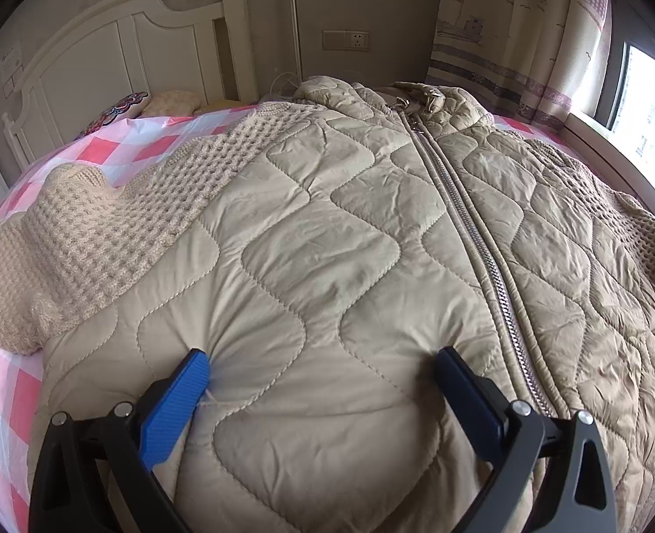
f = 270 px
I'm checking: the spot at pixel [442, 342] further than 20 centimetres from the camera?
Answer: no
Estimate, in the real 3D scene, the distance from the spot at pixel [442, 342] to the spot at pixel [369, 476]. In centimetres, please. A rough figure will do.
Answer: 7 centimetres
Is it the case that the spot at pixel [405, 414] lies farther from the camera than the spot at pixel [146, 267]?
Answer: no
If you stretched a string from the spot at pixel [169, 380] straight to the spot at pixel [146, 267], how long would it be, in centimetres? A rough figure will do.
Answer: 9 centimetres
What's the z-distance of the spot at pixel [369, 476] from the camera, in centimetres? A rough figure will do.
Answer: 7 centimetres
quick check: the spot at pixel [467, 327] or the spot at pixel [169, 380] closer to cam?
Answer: the spot at pixel [169, 380]
